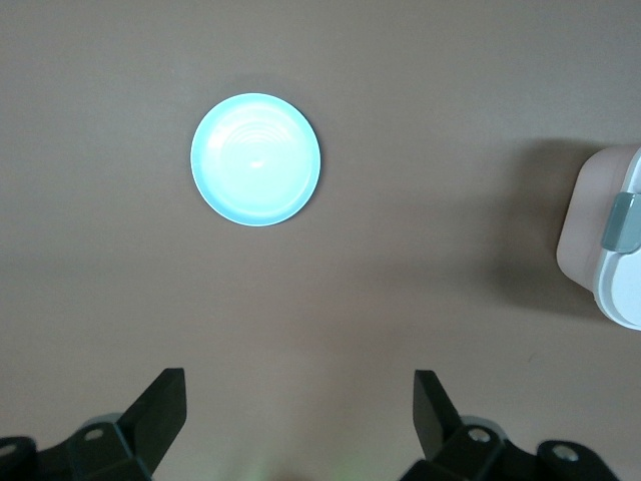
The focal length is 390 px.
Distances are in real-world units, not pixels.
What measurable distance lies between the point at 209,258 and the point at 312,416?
1.039ft

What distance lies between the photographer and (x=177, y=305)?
618 mm

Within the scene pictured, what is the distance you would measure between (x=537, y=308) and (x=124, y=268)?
64.9 cm

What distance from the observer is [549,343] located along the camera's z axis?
0.61 meters

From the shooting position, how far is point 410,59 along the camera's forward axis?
532mm

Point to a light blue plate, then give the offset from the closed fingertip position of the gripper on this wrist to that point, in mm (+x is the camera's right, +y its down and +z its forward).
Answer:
[256, 160], offset (-86, -183, 395)

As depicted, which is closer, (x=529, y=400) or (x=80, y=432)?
(x=80, y=432)

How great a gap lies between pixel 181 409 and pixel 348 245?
17.92 inches

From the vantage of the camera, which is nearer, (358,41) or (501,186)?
(358,41)

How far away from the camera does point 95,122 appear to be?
0.56 meters

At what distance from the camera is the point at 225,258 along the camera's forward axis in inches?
23.58

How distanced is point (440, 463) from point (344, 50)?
21.47 inches

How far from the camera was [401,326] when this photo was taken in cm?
61.4

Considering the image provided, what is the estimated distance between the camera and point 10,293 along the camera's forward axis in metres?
0.62

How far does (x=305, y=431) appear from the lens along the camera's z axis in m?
0.66

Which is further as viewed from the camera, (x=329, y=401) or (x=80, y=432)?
(x=329, y=401)

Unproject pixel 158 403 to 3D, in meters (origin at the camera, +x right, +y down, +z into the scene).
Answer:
(-0.054, 0.052, 0.126)

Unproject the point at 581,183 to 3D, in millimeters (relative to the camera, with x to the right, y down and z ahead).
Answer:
(355, -84, 530)
